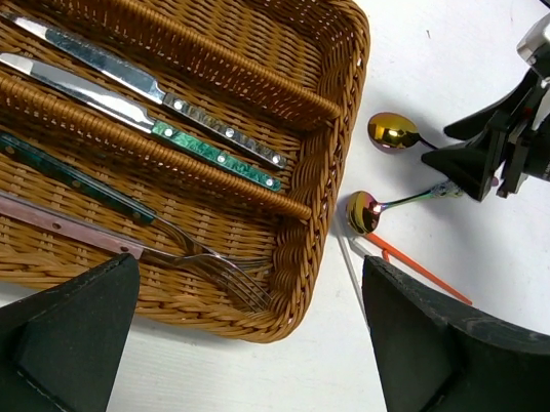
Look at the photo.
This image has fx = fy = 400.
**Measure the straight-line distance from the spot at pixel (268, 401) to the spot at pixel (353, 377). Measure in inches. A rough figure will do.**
4 in

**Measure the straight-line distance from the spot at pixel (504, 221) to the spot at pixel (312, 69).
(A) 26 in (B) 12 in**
(B) 12 in

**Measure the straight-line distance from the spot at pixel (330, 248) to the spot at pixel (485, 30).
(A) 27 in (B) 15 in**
(B) 15 in

